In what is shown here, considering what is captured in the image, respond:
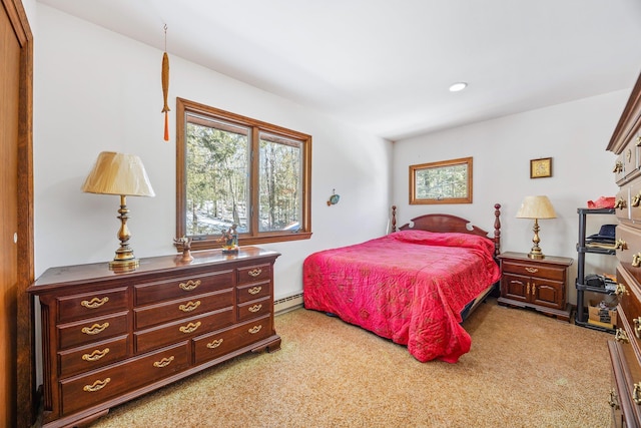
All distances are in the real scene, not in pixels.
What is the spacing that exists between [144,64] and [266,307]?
2124mm

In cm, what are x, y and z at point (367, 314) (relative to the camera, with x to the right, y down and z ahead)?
(43, 93, 251)

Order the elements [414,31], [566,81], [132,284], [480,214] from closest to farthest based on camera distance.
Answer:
[132,284] < [414,31] < [566,81] < [480,214]

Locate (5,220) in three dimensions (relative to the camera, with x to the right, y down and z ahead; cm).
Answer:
(-150, 3, 128)

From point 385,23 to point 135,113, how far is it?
1.92 metres

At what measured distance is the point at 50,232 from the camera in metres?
1.70

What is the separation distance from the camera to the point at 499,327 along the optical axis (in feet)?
8.66

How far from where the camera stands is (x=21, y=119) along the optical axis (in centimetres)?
147

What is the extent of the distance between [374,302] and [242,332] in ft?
3.78

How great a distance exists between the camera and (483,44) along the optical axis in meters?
2.06

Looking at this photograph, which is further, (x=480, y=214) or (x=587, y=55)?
(x=480, y=214)

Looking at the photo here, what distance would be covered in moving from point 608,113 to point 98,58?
4732 mm

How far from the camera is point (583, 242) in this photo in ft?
8.80

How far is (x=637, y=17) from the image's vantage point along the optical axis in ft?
5.70

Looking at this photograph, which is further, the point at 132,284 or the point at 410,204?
the point at 410,204

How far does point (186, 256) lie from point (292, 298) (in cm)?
148

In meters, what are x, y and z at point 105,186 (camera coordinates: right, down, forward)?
(-1.24, -0.16, 1.55)

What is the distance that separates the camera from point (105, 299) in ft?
4.91

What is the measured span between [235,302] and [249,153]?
1517 millimetres

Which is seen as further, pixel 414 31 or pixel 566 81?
pixel 566 81

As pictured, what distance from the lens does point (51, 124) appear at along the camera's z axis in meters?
1.71

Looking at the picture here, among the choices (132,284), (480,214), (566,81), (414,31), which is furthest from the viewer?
(480,214)

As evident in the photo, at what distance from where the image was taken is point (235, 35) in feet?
6.48
